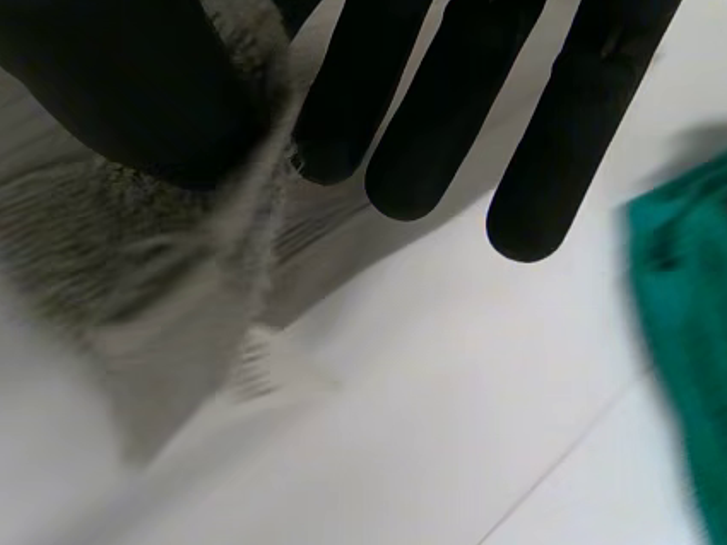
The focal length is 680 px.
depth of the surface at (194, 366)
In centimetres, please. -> It's roughly 18.2 cm from the lens.
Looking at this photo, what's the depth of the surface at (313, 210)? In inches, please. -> I'd say 8.3 in.
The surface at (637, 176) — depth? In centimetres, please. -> 31.4 cm from the camera.
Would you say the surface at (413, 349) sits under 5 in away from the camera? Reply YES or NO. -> NO
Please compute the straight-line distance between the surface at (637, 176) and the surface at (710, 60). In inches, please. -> Around 4.3 in, point to point.
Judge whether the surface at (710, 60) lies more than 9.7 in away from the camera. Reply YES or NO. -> YES
